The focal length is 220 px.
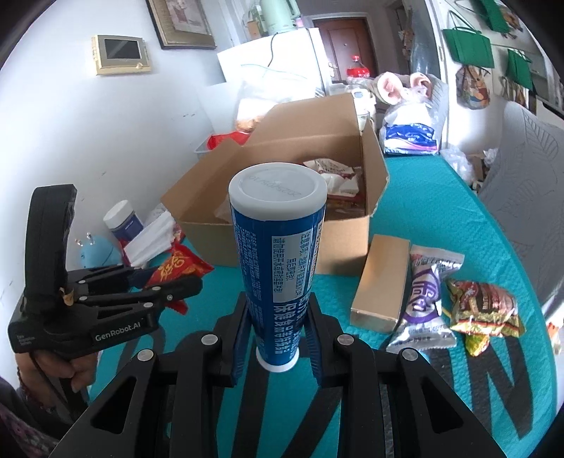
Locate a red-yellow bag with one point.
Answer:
[485, 310]

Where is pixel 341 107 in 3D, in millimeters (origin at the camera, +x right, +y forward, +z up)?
(144, 410, 302)

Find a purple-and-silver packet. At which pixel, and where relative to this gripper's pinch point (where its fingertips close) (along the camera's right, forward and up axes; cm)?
(427, 299), offset (12.9, 2.2, -1.5)

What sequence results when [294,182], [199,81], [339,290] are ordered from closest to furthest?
1. [294,182]
2. [339,290]
3. [199,81]

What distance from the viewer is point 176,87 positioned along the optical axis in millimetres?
623

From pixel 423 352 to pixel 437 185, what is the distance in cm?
30.3

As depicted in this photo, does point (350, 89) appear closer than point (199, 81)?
Yes

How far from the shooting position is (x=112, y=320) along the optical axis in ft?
0.30

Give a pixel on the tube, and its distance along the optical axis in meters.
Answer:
(278, 264), 0.070 meters

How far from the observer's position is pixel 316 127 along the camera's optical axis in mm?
374

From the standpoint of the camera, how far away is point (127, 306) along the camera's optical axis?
112 mm

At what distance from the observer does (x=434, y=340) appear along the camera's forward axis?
132 millimetres

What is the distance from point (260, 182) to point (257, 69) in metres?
0.54

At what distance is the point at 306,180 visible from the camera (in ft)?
0.23

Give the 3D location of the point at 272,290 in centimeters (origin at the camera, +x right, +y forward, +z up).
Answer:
(-0.2, 7.8, -1.8)

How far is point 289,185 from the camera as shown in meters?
0.07

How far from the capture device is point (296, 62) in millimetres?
757

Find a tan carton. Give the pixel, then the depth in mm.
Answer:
(382, 282), 183 mm

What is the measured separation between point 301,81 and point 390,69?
309.4 cm

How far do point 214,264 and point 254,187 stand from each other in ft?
0.88

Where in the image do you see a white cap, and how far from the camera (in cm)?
(278, 186), 6.7 cm

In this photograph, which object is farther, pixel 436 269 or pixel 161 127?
pixel 161 127
